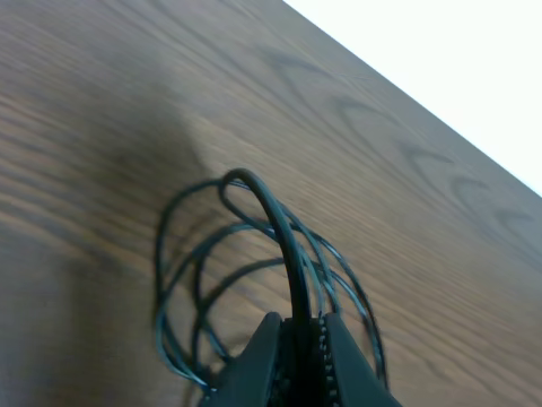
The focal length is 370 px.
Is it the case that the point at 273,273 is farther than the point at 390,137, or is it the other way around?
the point at 390,137

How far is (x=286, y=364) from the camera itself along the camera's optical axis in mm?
79

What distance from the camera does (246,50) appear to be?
14.42 inches

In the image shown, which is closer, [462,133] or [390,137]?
[390,137]

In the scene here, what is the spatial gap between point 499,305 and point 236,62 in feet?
1.373

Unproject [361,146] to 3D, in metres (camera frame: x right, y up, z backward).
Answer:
(0.102, 0.064, -0.403)

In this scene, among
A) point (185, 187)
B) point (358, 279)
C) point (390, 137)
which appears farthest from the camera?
point (390, 137)

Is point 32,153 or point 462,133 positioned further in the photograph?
point 462,133

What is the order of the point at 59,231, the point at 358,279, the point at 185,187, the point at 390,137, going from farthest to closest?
the point at 390,137 → the point at 358,279 → the point at 185,187 → the point at 59,231

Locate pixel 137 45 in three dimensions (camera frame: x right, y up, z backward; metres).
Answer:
(-0.108, 0.128, -0.306)

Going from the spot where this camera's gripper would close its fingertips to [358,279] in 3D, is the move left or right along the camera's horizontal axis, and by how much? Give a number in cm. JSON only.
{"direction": "right", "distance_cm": 7.4}

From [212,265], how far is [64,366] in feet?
0.342

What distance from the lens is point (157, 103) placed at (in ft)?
0.975

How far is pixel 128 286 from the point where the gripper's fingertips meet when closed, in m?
0.175

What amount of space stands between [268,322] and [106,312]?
17.8 centimetres

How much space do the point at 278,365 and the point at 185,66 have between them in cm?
29.8

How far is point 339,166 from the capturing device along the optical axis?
374 mm

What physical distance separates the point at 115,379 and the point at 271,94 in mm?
268

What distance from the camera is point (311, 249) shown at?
1.046 feet

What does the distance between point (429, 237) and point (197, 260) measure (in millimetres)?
275

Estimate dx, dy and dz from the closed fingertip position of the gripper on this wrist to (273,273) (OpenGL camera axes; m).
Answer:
(-0.005, -0.021, -0.199)

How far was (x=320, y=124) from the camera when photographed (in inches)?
15.02

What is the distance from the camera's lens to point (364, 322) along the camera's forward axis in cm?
32.0

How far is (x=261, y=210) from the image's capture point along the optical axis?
309 millimetres

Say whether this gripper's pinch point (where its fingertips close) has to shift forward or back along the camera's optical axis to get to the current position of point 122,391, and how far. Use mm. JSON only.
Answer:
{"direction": "forward", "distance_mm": 124}

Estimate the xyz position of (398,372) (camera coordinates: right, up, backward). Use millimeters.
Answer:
(114, -152, -319)

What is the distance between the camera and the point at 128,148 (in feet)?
0.892
